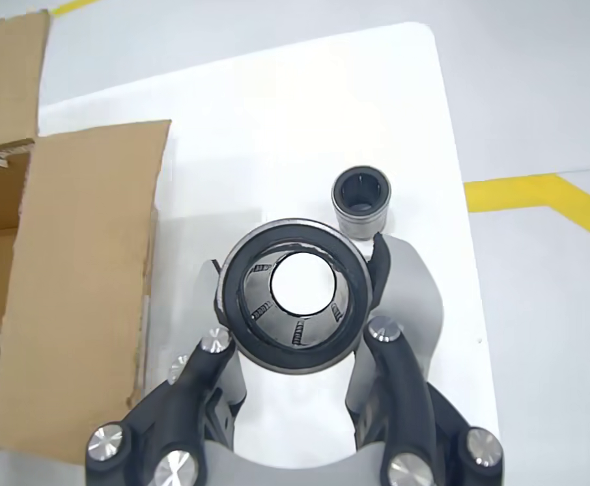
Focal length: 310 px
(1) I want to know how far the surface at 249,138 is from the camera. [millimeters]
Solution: 398 millimeters
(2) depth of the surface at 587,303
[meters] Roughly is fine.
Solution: 0.75 meters
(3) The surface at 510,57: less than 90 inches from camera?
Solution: yes
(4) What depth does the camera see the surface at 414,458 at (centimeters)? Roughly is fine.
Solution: 6 centimeters
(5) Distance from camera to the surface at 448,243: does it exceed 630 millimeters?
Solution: no
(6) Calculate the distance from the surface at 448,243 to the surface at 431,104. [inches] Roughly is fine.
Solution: 6 inches
